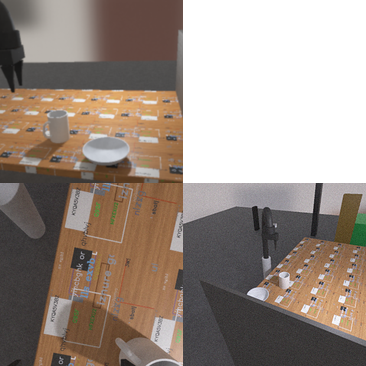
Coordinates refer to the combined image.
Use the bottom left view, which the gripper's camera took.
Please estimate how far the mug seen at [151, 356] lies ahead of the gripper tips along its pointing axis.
0.166 metres

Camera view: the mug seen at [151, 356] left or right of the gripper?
right

